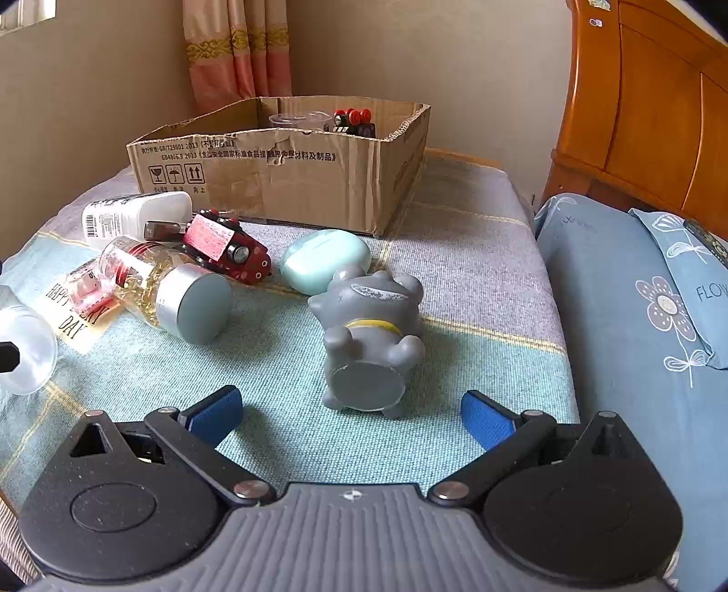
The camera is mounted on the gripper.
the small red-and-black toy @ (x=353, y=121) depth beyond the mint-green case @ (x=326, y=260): 14.7 centimeters.
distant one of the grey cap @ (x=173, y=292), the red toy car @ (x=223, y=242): The red toy car.
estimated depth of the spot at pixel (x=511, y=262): 24.0 centimeters.
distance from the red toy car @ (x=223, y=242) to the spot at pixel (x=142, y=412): 10.0 centimeters.
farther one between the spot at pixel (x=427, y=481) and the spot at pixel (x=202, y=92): The spot at pixel (x=202, y=92).
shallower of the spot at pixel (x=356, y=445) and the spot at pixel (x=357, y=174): The spot at pixel (x=356, y=445).
